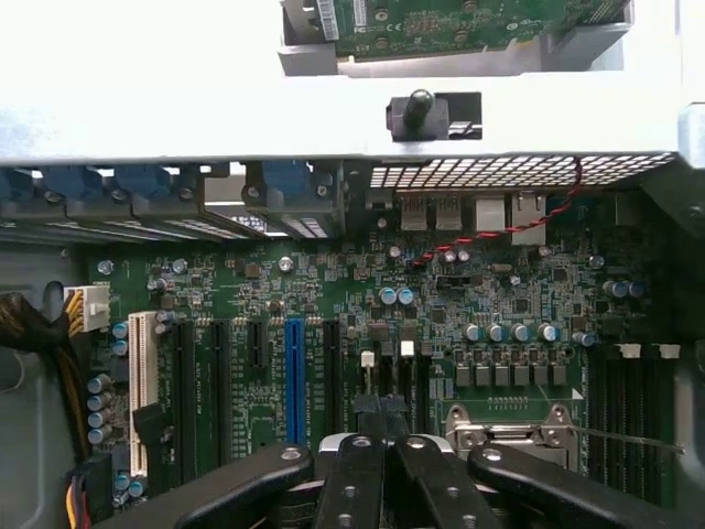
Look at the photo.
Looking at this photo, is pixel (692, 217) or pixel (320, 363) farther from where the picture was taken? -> Pixel (320, 363).
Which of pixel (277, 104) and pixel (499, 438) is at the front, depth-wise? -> Pixel (277, 104).
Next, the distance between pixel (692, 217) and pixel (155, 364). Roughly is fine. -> 266 mm.
